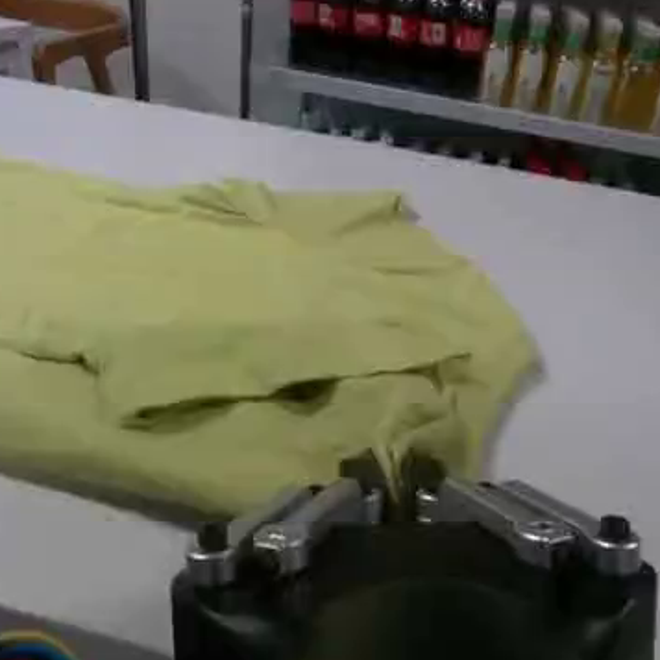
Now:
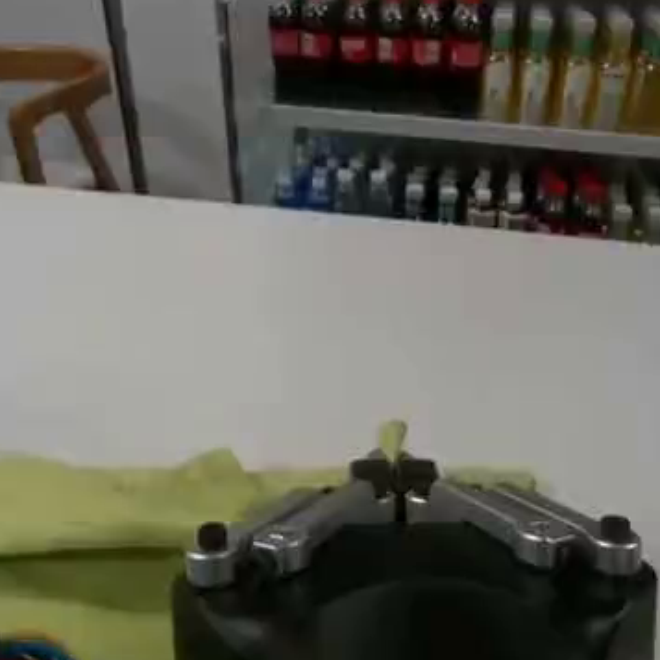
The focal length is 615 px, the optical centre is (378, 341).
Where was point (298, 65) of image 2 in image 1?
[313, 33]
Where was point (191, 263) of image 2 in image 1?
[222, 155]
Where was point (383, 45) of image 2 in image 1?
[394, 23]
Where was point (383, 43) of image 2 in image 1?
[394, 21]
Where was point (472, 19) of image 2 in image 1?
[477, 7]
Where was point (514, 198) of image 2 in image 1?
hidden
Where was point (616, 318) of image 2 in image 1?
[576, 227]
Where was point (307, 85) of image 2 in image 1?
[319, 55]
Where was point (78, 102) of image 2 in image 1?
[97, 51]
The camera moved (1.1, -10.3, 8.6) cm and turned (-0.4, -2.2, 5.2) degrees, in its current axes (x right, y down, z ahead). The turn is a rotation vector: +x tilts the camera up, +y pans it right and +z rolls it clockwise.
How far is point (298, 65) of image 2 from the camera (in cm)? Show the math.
Same point in image 1: (313, 33)
Lens distortion: small
With the camera's turn undone = (313, 33) rotated by (0.4, 2.2, -5.2) degrees = (309, 35)
Parallax in y = 35 - 65 = -30 px
Pixels from centre = 35 - 341 = -306 px
Depth = (focal length * move down - pixels from centre * move ahead) / parallax = (615 * (-10.3) - (-306) * 8.6) / (-30) = (-6334.5 - (-2631.6)) / (-30) = -3702.9 / (-30) = 123.4 cm
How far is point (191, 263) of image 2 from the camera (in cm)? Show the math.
Same point in image 1: (222, 155)
Lens distortion: small
With the camera's turn undone = (222, 155) rotated by (0.4, 2.2, -5.2) degrees = (230, 166)
Parallax in y = 166 - 263 = -97 px
Pixels from centre = 166 - 341 = -175 px
Depth = (focal length * move down - pixels from centre * move ahead) / parallax = (615 * (-10.3) - (-175) * 8.6) / (-97) = (-6334.5 - (-1505)) / (-97) = -4829.5 / (-97) = 49.8 cm
